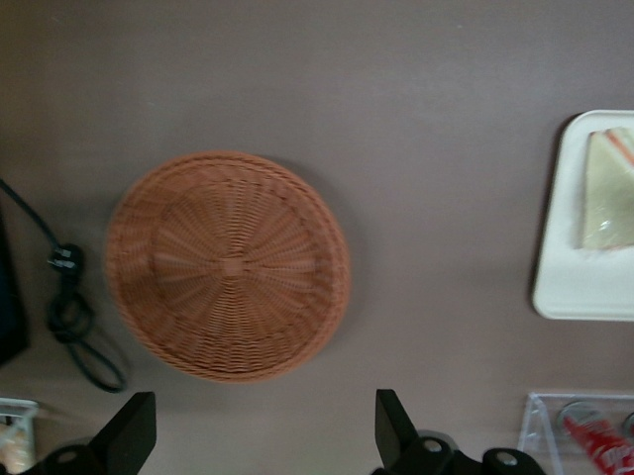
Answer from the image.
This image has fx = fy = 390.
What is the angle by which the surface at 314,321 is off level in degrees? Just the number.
56
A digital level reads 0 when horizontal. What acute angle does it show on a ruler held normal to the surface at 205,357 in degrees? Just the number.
34
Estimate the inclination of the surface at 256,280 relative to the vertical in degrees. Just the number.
89
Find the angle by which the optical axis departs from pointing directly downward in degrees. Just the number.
14
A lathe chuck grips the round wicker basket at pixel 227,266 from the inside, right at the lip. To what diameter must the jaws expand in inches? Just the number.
10.8
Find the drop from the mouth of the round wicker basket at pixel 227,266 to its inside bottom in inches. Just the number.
1.6
